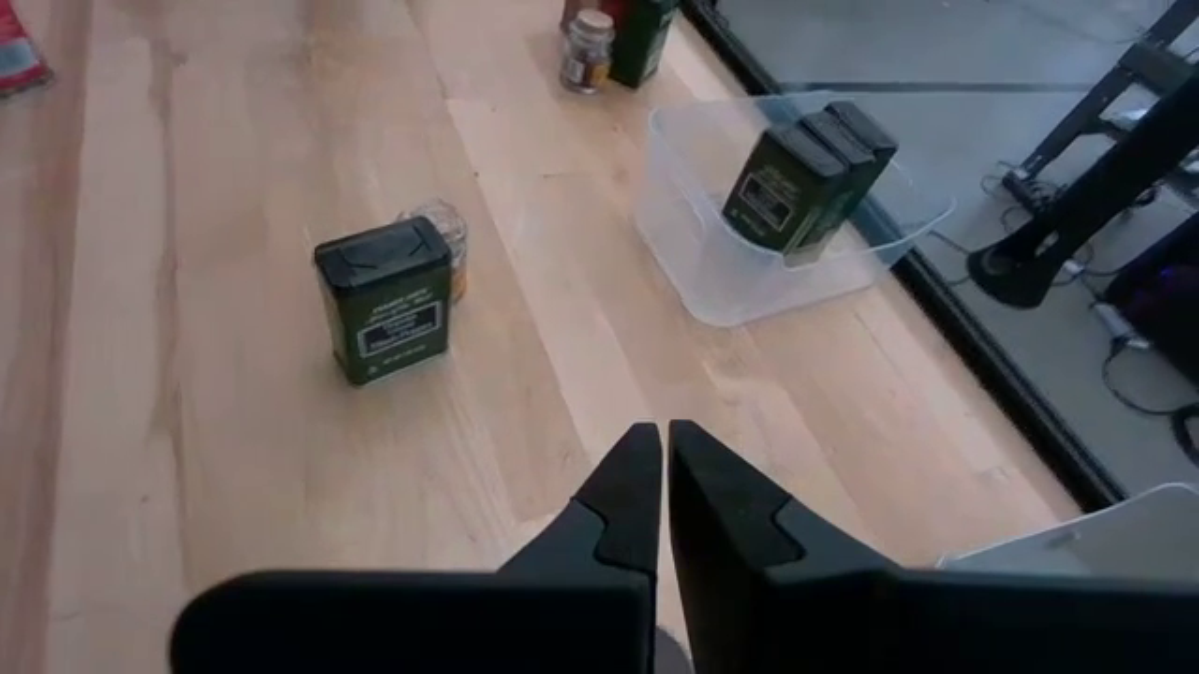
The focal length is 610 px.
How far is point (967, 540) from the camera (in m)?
0.357
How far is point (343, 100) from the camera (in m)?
0.460
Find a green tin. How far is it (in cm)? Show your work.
Location: (384, 264)
Edges: (329, 317), (450, 284)
Size in the image = sqrt((450 - 329)^2 + (317 - 284)^2) = 125 px
Physical size ≈ 5.8 cm
Distance from the camera = focal length * physical size / size in the image = 610 * 5.8 / 125 = 28.3 cm
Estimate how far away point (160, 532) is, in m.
0.262
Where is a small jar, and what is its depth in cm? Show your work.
Location: (589, 36)
Edges: (565, 48), (610, 54)
Size in the image = sqrt((610 - 565)^2 + (54 - 48)^2) = 45 px
Physical size ≈ 3.9 cm
Distance from the camera = focal length * physical size / size in the image = 610 * 3.9 / 45 = 52.9 cm
